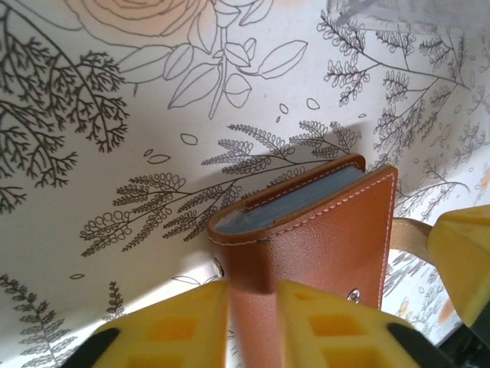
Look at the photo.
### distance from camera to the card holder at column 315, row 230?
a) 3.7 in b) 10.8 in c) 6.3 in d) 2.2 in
a)

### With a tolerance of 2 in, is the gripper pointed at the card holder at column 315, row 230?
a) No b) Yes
b)

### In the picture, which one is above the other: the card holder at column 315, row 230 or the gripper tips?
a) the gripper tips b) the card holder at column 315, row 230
b)

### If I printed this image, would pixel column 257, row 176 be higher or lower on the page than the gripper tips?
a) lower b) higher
b)

